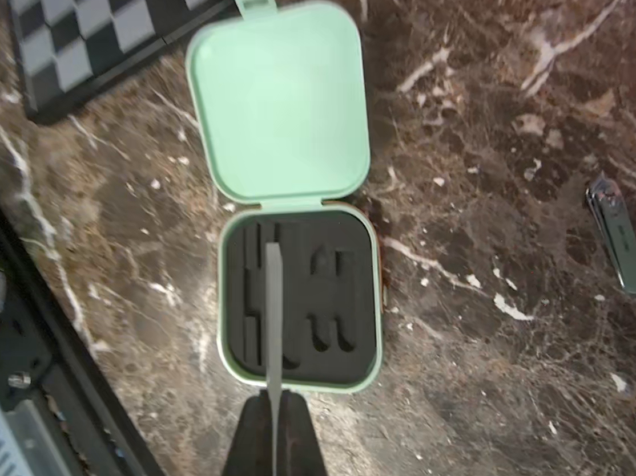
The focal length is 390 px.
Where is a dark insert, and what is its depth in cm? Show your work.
Location: (325, 240)
Opposite edges: (225, 304), (373, 296)
Apparent size = √((373 − 225)² + (304 − 296)²) = 148 px
Actual size ≈ 9.8 cm
Depth = focal length × actual size ÷ apparent size = 390 × 9.8 ÷ 148 = 25.8 cm
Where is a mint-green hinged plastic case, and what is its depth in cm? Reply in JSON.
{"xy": [275, 72], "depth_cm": 22.1}
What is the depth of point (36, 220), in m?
0.35
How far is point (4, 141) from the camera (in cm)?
37.6
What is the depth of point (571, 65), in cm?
22.7
